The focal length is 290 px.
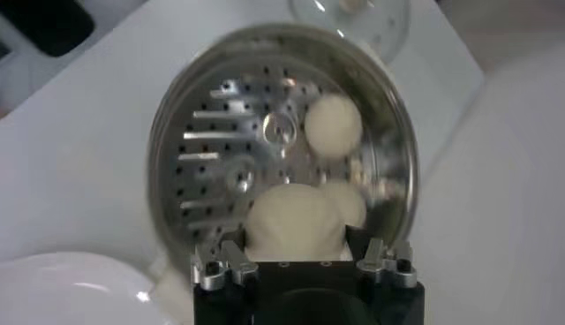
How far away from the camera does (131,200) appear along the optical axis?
1.399 feet

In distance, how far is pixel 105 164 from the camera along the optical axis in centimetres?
41.5

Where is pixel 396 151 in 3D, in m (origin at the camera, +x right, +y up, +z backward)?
(0.142, 0.021, -0.367)

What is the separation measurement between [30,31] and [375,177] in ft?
3.37

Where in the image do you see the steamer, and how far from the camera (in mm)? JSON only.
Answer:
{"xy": [203, 150], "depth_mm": 339}

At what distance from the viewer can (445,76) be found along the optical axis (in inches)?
26.75

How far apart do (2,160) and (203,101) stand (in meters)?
0.28

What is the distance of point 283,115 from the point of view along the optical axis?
0.37 metres

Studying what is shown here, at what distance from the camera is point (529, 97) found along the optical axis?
69.8 centimetres

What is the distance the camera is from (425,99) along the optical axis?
0.65m

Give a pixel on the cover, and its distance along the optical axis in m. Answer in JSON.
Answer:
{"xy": [388, 22], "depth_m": 0.619}

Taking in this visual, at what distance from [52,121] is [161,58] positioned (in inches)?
6.89

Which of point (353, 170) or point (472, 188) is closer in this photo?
point (353, 170)

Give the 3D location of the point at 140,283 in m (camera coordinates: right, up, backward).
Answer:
(-0.207, -0.165, -0.416)

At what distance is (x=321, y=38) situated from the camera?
31.1 centimetres

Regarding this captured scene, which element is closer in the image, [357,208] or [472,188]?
[357,208]

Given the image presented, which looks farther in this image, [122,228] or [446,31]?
[446,31]

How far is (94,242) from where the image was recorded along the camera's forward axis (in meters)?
0.41

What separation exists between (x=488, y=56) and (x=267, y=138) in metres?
0.73
